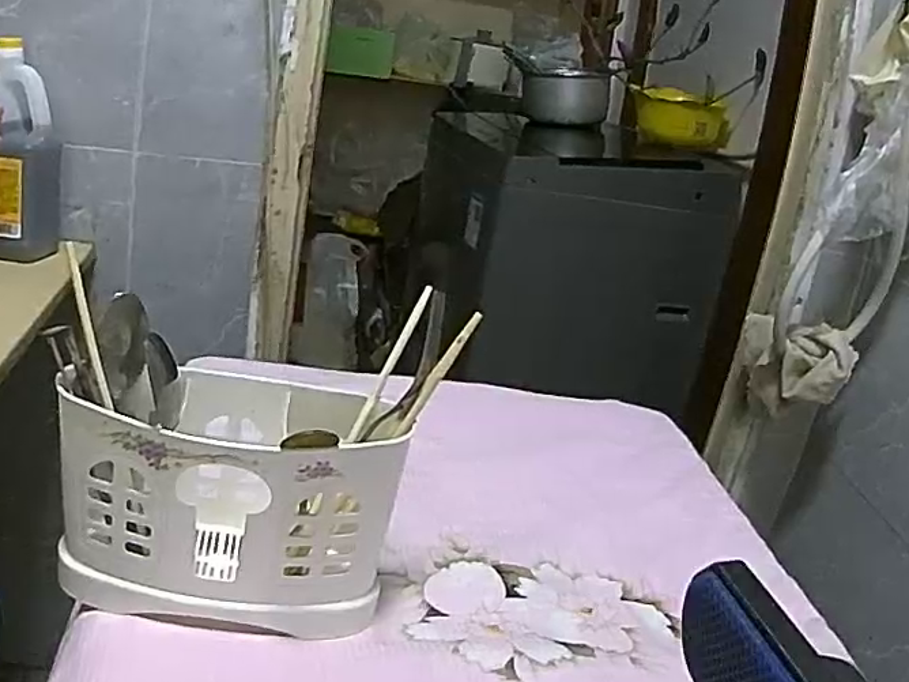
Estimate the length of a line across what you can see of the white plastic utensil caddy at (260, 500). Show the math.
Physical size ≈ 17.5 cm
Edges: (61, 472), (388, 518)
Size in the image = √((388 - 61)² + (518 - 472)²) = 330 px
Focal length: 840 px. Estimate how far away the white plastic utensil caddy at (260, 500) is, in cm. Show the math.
Depth = focal length × physical size / size in the image = 840 × 17.5 / 330 = 44.5 cm
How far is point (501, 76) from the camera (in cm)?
214.1
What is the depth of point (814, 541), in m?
1.092
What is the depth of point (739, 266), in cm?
117.2
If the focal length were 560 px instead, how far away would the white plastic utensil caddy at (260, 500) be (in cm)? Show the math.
Depth = focal length × physical size / size in the image = 560 × 17.5 / 330 = 29.7 cm
